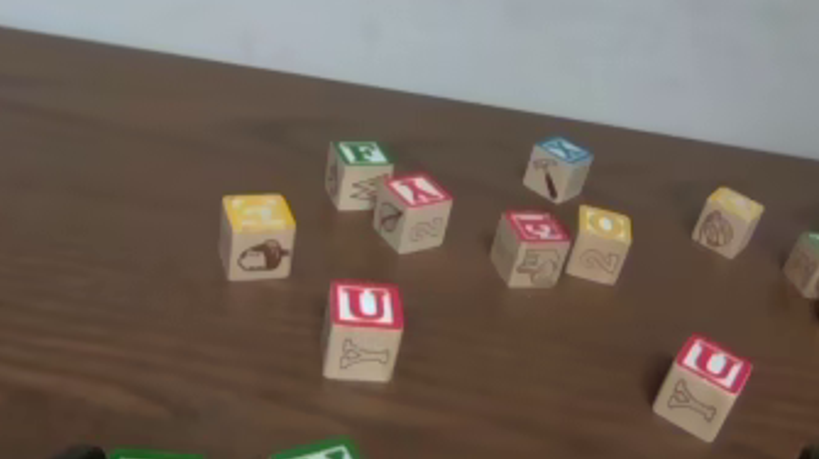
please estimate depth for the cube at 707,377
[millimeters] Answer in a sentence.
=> The image puts the cube at 707,377 at a depth of 347 mm.
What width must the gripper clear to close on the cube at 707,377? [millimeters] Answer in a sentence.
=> The breadth of the cube at 707,377 is about 30 mm.
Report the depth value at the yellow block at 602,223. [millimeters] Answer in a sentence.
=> From the lens, the yellow block at 602,223 is about 444 mm away.
